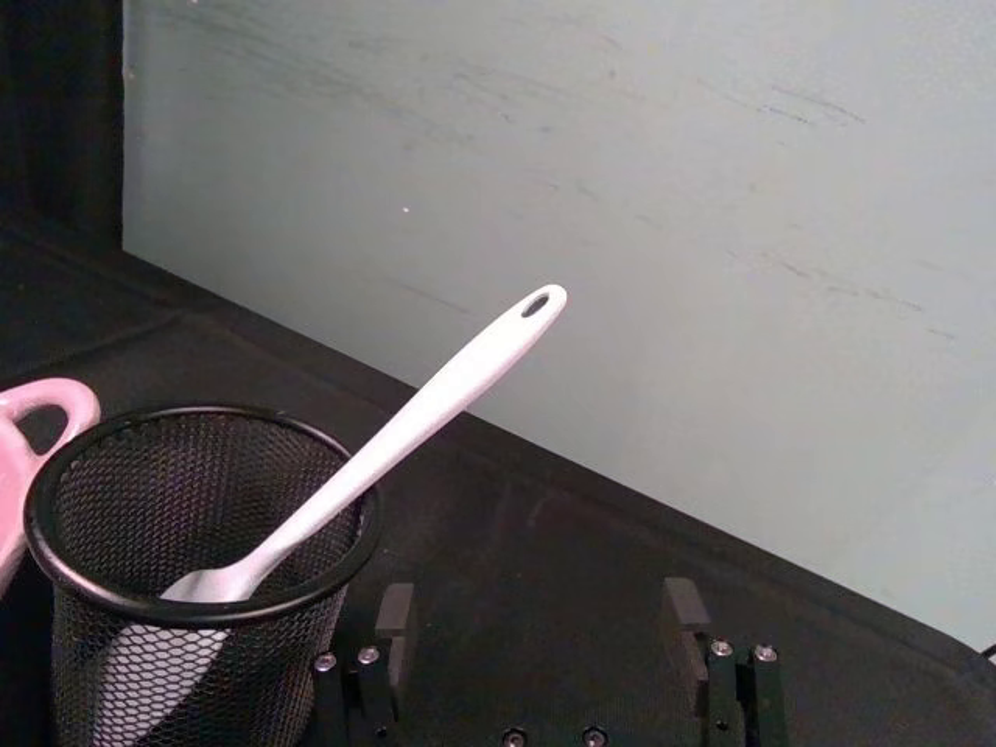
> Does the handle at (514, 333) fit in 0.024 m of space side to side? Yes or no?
yes
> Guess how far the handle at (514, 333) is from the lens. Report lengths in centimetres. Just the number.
19.3
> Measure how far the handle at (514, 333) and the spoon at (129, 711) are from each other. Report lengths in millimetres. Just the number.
147
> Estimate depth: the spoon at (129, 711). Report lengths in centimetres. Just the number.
15.7
